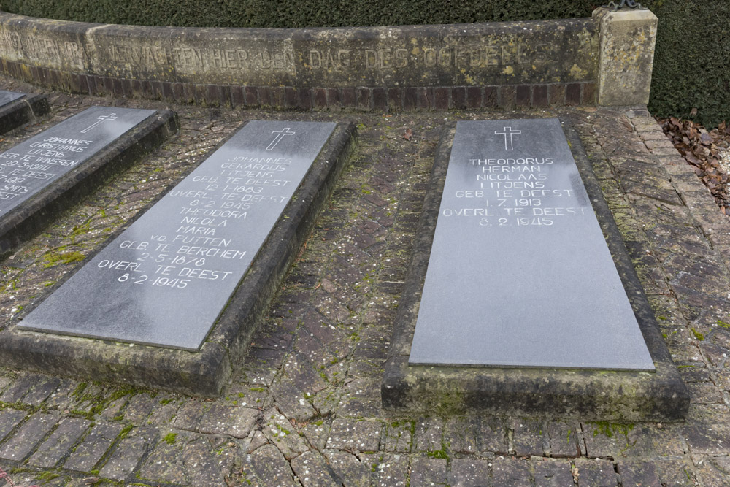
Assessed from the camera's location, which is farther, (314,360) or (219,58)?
(219,58)

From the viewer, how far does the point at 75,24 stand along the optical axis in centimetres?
621

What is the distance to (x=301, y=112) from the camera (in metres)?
5.78

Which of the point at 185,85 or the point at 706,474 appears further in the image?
the point at 185,85

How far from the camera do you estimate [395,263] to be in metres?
3.82

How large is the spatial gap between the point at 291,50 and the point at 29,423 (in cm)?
389

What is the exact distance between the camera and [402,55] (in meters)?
5.43

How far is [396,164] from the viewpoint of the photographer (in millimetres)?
4977

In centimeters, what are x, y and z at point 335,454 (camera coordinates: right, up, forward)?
(-13, -91, 260)

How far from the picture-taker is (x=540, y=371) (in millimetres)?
2658

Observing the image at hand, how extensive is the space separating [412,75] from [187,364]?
11.8 ft

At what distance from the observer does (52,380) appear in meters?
3.08

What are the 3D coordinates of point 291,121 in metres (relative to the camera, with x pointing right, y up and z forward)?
(-0.64, 1.07, 5.32)

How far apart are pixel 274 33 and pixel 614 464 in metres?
4.59

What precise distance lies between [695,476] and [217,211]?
2983 mm

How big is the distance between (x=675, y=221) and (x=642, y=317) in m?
1.28

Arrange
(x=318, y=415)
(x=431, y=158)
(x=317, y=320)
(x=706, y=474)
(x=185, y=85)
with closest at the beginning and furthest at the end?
(x=706, y=474) < (x=318, y=415) < (x=317, y=320) < (x=431, y=158) < (x=185, y=85)

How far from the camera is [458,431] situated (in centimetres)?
265

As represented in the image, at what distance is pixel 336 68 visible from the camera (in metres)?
5.58

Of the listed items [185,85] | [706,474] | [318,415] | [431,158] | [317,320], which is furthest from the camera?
[185,85]

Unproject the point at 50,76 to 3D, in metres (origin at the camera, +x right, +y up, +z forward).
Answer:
(-3.37, 1.79, 6.50)

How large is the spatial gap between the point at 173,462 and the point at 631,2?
506 cm

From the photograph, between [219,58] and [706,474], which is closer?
[706,474]
